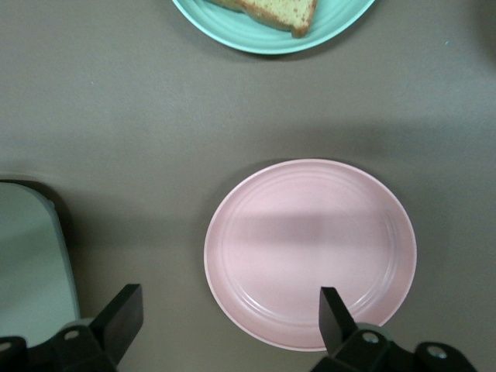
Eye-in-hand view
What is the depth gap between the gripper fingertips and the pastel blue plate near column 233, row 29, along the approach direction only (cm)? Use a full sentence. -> Looking down the gripper's axis, the fingertips are behind the pastel blue plate near column 233, row 29 by 10.8 cm.
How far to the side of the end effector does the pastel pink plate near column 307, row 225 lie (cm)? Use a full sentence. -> Taken left-right from the claw, the pastel pink plate near column 307, row 225 is located 6.7 cm to the right.
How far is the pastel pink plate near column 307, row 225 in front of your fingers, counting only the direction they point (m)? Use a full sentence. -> In the gripper's forward direction, the gap from the tips to the pastel pink plate near column 307, row 225 measures 0.137 m.
